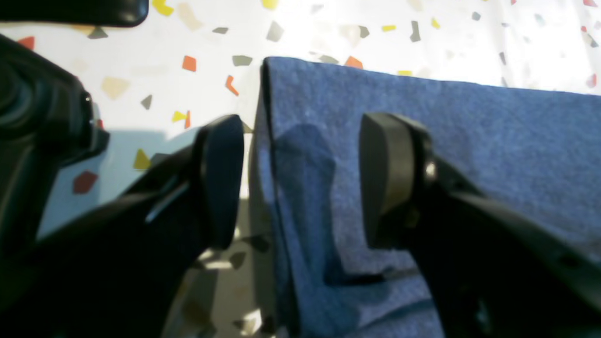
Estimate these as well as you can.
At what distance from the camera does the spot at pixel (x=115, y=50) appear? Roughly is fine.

Around 16 cm

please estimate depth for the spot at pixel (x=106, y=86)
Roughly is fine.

Around 15 cm

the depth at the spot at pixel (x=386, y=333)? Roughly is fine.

Around 14 cm

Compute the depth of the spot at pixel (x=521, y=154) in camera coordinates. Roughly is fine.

Around 18 cm

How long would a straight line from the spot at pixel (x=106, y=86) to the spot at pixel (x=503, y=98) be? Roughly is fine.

Around 22 cm

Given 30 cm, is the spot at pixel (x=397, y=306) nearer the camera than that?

Yes

